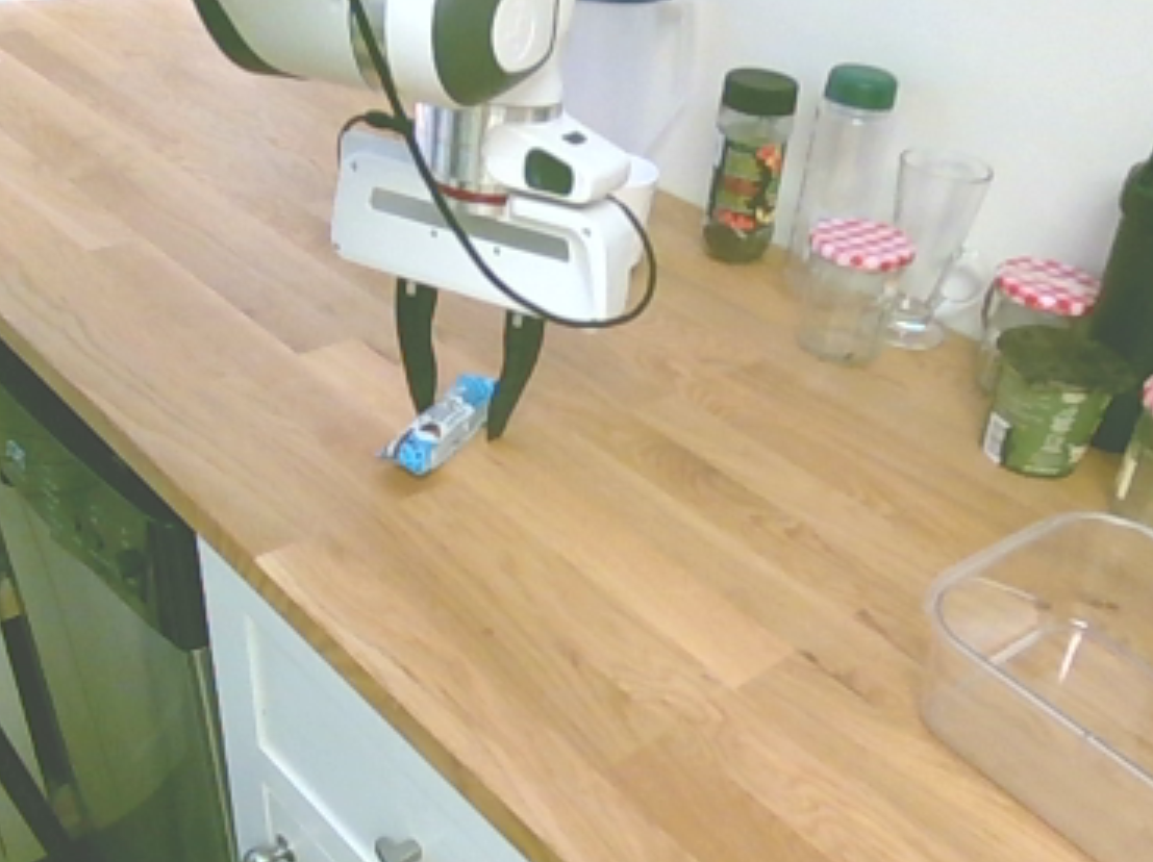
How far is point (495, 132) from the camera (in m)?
0.70
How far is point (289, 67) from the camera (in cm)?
64.3
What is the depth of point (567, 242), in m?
0.73
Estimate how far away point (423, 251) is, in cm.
77.6
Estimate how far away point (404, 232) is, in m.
0.78
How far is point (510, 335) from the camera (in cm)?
78.4
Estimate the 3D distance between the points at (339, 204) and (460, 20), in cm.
22.6
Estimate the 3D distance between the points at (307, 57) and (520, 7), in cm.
11.2
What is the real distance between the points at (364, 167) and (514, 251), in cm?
11.3
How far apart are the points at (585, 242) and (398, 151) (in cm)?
14.3
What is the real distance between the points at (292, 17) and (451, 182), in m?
0.15
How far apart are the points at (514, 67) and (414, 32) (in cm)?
5.8
